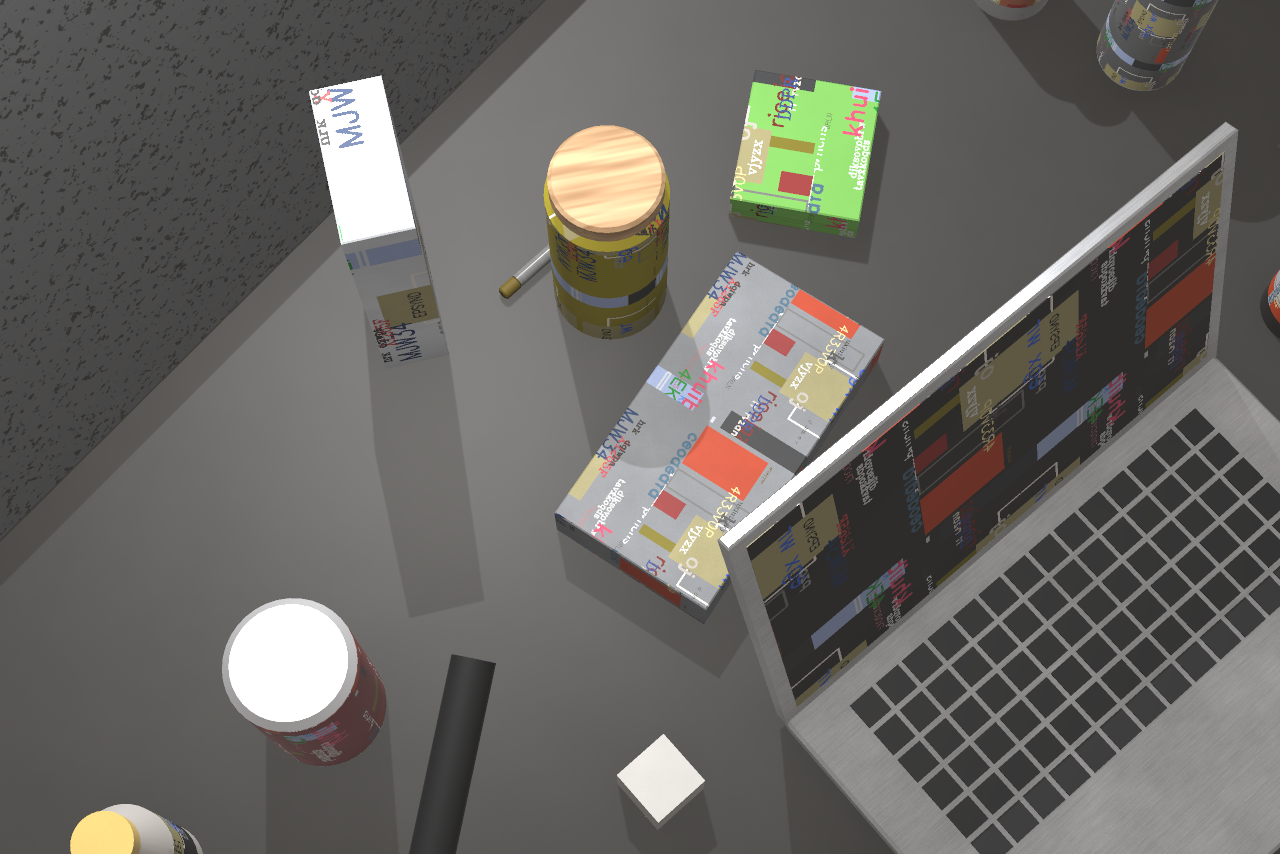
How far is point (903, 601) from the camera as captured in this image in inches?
40.73

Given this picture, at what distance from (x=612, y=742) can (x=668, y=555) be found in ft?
0.349

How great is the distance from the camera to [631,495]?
41.42 inches

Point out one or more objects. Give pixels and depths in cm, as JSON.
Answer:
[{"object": "cube", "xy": [660, 781], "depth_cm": 100.7}, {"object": "can", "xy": [304, 682], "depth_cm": 93.3}]

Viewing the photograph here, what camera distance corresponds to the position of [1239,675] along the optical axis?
1.046 meters

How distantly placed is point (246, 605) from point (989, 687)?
410 millimetres

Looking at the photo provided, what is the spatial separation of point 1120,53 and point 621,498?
15.84 inches

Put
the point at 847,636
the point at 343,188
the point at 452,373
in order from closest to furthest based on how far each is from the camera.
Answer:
the point at 343,188
the point at 847,636
the point at 452,373

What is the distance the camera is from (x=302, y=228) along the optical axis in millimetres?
1745

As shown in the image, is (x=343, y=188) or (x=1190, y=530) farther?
(x=1190, y=530)

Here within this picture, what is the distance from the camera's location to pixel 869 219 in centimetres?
114.3

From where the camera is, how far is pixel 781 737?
1.047 metres

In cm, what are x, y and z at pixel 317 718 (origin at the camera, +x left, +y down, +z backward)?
(15.5, 14.0, -93.0)

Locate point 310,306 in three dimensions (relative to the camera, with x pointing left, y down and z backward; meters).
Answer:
(0.192, -0.070, -1.126)

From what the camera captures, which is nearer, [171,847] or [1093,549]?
[171,847]

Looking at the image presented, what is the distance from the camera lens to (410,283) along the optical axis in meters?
1.008

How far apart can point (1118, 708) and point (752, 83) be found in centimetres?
42.8

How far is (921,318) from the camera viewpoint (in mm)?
1124
